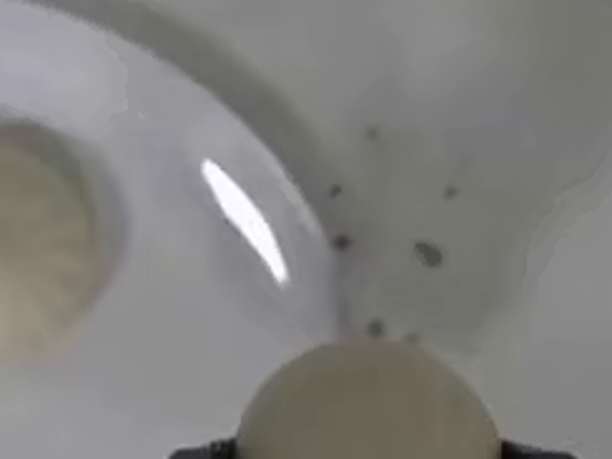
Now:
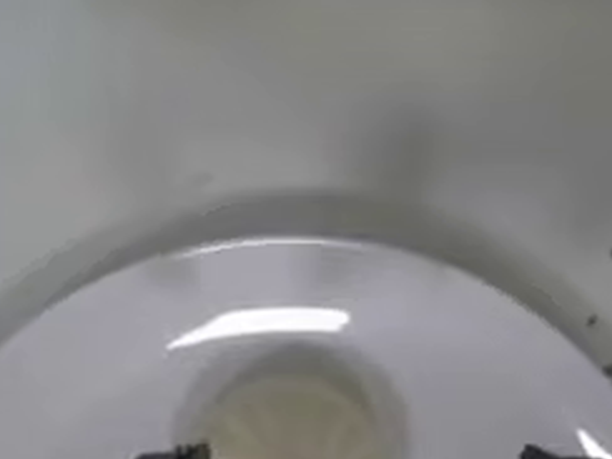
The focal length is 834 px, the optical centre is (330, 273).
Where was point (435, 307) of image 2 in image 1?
[183, 126]
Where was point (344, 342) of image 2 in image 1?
[85, 139]
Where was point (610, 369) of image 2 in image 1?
[339, 241]
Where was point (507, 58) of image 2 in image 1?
out of view
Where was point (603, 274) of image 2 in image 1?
[358, 151]
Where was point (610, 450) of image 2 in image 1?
[315, 307]
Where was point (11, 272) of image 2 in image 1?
out of view
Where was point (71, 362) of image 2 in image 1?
out of view
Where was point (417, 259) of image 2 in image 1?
[177, 73]
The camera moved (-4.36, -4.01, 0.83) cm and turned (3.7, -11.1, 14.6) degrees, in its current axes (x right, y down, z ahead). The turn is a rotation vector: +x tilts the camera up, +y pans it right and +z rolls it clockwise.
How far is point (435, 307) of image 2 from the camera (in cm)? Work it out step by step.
Same point in image 1: (183, 126)
Lens distortion: small
Without the rotation = (183, 126) rotated by (-3.7, 11.1, -14.6) degrees = (320, 203)
Disparity in x = 320 - 435 = -115 px
Pixels from centre = 320 - 330 = -10 px
Depth = (focal length * move right - pixels from centre * move ahead) / disparity = (834 * (-4.36) - (-10) * 0.83) / (-115) = (-3636.24 - (-8.3)) / (-115) = -3627.94 / (-115) = 31.5 cm
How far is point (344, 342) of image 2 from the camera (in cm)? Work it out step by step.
Same point in image 1: (85, 139)
Lens distortion: small
Without the rotation = (85, 139) rotated by (-3.7, 11.1, -14.6) degrees = (235, 240)
Disparity in x = 235 - 344 = -109 px
Pixels from centre = 235 - 330 = -95 px
Depth = (focal length * move right - pixels from centre * move ahead) / disparity = (834 * (-4.36) - (-95) * 0.83) / (-109) = (-3636.24 - (-78.85)) / (-109) = -3557.39 / (-109) = 32.6 cm
